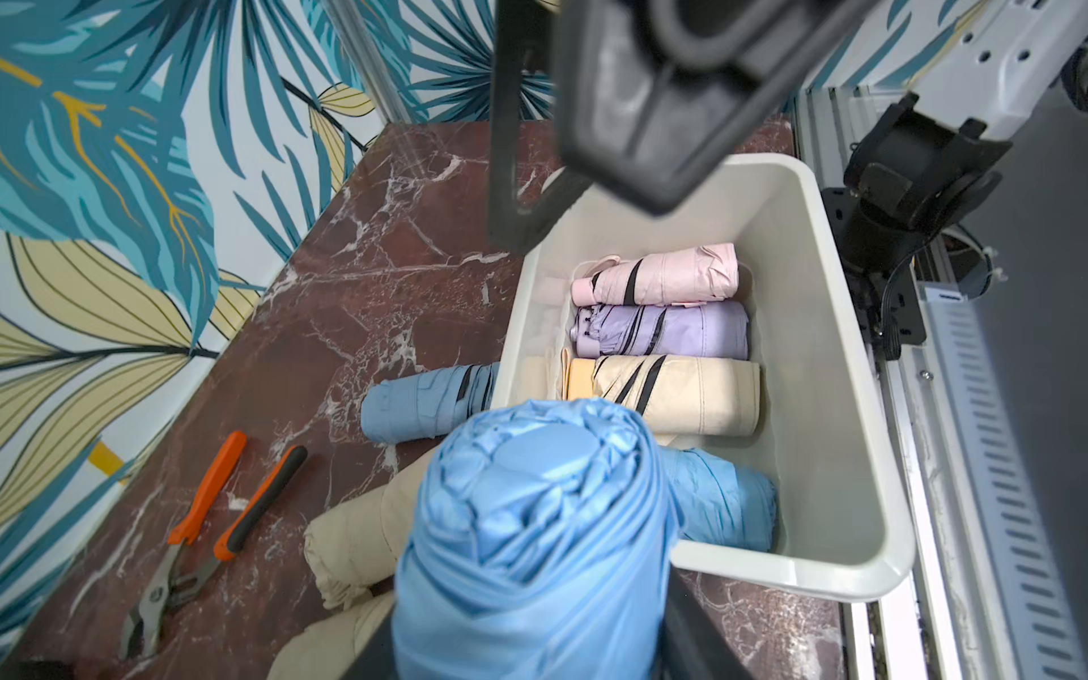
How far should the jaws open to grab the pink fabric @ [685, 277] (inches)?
My estimate is 1.8 inches.

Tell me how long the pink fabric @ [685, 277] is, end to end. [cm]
close to 15.5 centimetres

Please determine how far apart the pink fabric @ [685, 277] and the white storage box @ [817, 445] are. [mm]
Around 166 millimetres.

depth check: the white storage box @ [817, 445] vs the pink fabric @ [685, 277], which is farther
The pink fabric, I'd say.

